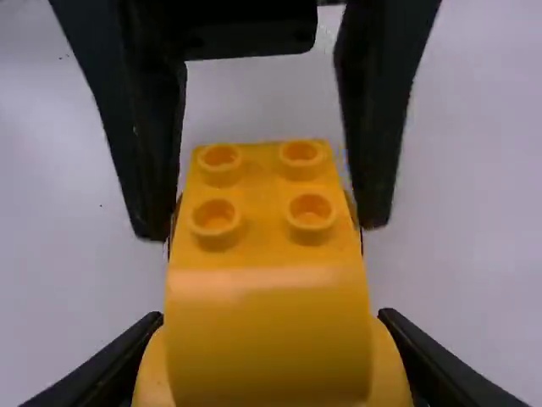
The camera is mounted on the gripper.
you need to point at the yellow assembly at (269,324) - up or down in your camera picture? up
